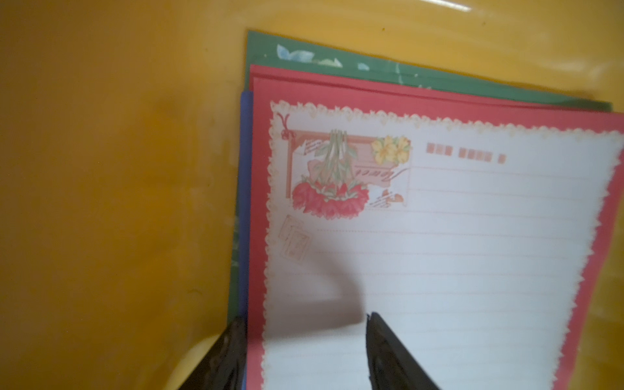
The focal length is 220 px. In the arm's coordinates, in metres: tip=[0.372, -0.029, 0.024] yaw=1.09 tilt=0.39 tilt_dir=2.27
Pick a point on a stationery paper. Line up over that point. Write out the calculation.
Stationery paper: pixel (434, 209)
Where the gripper would land: (306, 320)
Gap right in the image ≈ 0.056 m
Gap up in the image ≈ 0.045 m
Image right, in the arm's axes = (cos(yaw), sin(yaw)) = (cos(1.09), sin(1.09)) = (0.462, 0.887)
Image up, in the arm's axes = (-sin(yaw), cos(yaw)) = (-0.887, 0.462)
Move = gap right × image right + gap up × image up = 0.056 × (0.462, 0.887) + 0.045 × (-0.887, 0.462) = (-0.014, 0.070) m
Goal = tip + move = (0.372, -0.029) + (-0.014, 0.070) = (0.358, 0.041) m
Distance to move = √((-0.014)² + 0.070²) = 0.071 m
Lined up before moving (within 0.02 m)? 0.071 ≥ 0.02, so no
